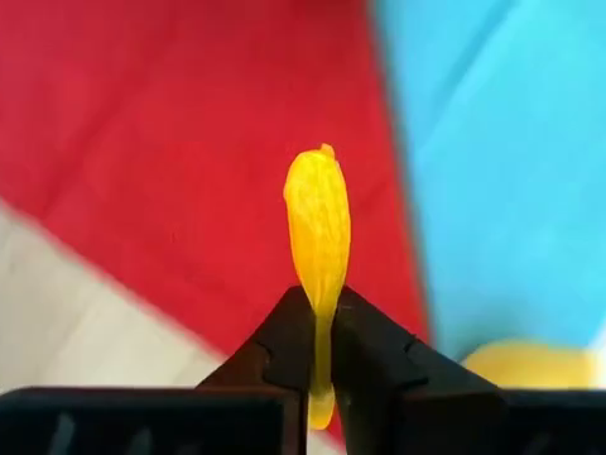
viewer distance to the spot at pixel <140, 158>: 162 mm
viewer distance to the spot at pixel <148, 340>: 160 mm
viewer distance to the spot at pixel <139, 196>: 161 mm
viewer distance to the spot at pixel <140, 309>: 160 mm
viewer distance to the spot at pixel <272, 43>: 171 mm
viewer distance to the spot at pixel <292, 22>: 173 mm
